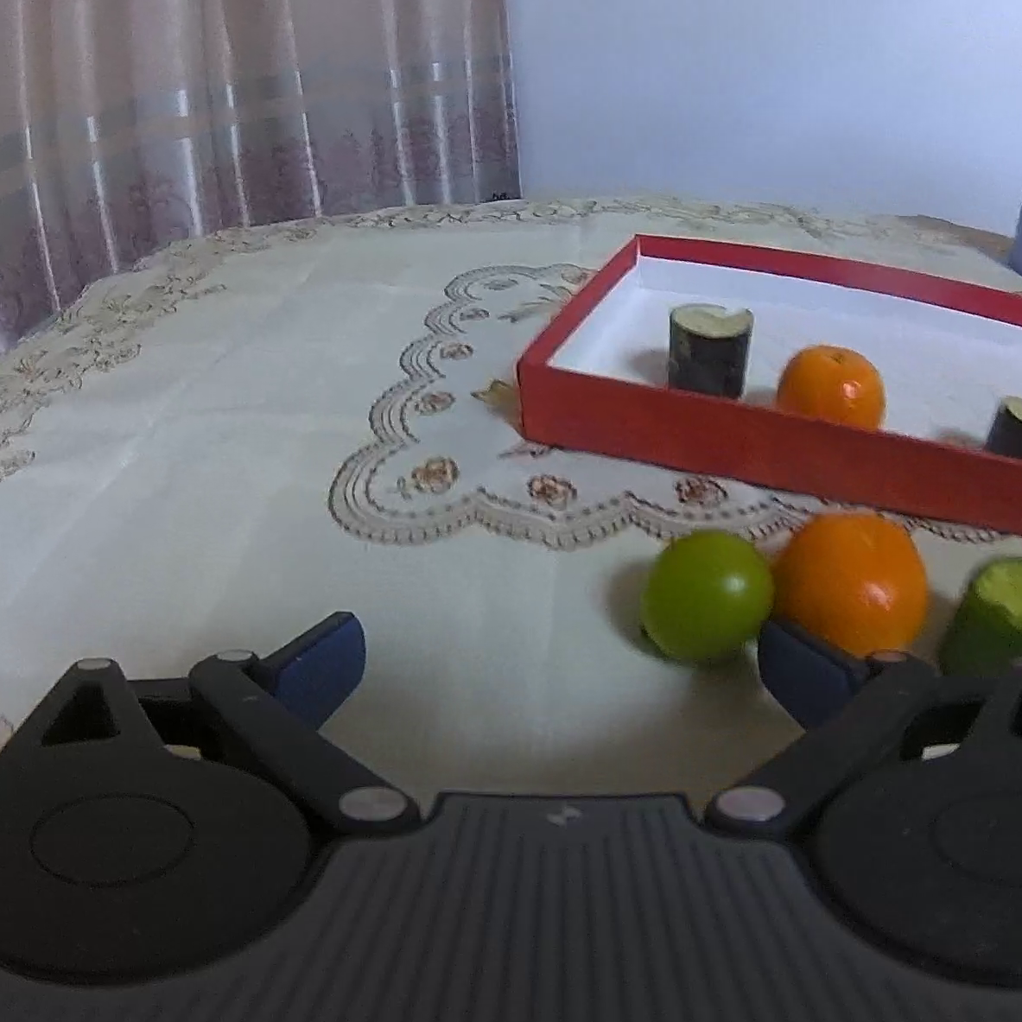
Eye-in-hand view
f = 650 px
Suppose the image is cut in two down the middle and only the right piece is saved. Is the round green fruit seen at 707,595 in the saved piece?
yes
If every pixel's x is replaced by image width minus x, does the round green fruit seen at 707,595 then sit to the left or right of the shallow red box lid?
right
If arms enter from the left and right edges of the photo and the nearer arm always does the grasp, should the left arm take the shallow red box lid?
no
If the items were listed from top to bottom as they appear in the image, would the round green fruit seen at 707,595 come before the shallow red box lid?
no
Pushing it toward the image centre, which direction does the orange seen at 851,576 go: left or right?
left
If you pan a magnifier upward starting at the photo's bottom edge, which of the shallow red box lid or the round green fruit seen at 707,595 does it pass over first?
the round green fruit
